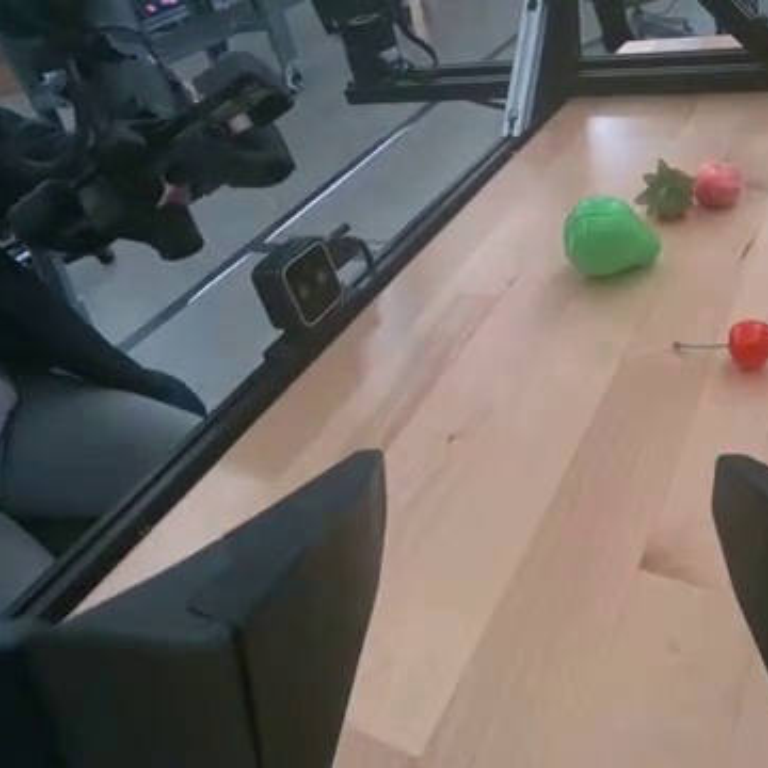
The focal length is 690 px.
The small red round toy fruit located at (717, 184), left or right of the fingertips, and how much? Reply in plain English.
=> That's 0.149 metres to the right.
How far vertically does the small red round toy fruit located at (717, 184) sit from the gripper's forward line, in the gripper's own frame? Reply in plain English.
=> A correction of 0.014 metres up.
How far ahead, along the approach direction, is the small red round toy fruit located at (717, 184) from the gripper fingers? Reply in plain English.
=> Around 0.406 metres to go.
